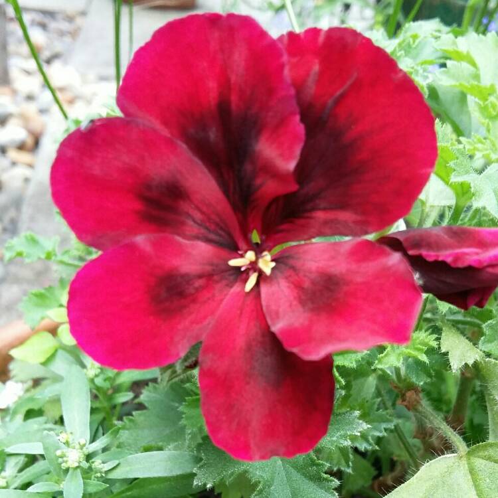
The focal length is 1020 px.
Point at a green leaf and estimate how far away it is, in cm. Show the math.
Position in the image: (154, 465)
Edge pixels: (106, 474), (197, 460)
Span in the image = √((197 − 106)² + (474 − 460)²) = 92 px
Real span ≈ 1.5 cm
Depth = focal length × real span / span in the image = 1020 × 1.5 / 92 = 16.6 cm
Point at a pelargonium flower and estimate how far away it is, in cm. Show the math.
Position in the image: (234, 183)
Edge pixels: (217, 442), (270, 37)
Span in the image = √((270 − 217)² + (442 − 37)²) = 408 px
Real span ≈ 5.3 cm
Depth = focal length × real span / span in the image = 1020 × 5.3 / 408 = 13.2 cm
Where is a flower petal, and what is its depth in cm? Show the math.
Position in the image: (221, 103)
Edge pixels: (165, 25), (285, 192)
Span in the image = √((285 − 165)² + (192 − 25)²) = 206 px
Real span ≈ 2.7 cm
Depth = focal length × real span / span in the image = 1020 × 2.7 / 206 = 13.4 cm
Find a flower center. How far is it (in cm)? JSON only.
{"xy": [253, 265], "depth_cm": 14.2}
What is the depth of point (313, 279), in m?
0.134
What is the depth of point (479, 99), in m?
0.185
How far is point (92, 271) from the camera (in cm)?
13.1
